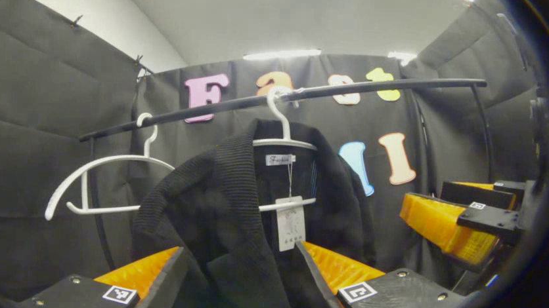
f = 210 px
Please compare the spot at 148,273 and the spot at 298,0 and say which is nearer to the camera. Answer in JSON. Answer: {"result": "spot at 148,273"}
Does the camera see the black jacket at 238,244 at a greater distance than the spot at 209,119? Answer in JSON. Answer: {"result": false}
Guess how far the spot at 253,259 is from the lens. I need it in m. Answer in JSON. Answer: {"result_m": 0.194}
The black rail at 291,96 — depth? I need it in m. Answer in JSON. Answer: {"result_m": 0.333}
